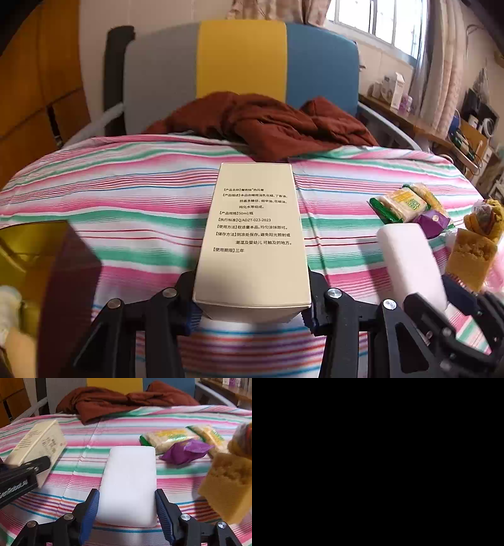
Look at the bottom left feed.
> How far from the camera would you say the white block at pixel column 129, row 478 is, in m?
Approx. 0.130 meters
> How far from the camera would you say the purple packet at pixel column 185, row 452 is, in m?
Approx. 0.164 meters
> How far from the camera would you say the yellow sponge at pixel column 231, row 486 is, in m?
Approx. 0.087 meters
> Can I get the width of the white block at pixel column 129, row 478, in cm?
Approx. 5.5 centimeters
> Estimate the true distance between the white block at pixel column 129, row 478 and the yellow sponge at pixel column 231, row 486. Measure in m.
Approx. 0.101 meters
